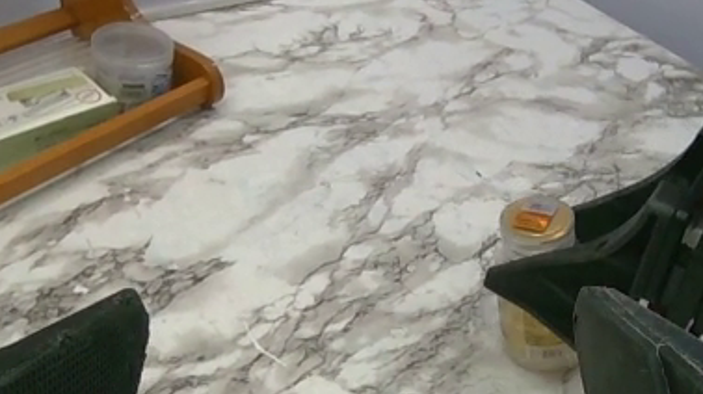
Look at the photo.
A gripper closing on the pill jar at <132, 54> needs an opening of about 5.6 centimeters.
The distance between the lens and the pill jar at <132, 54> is 54.2 centimeters.
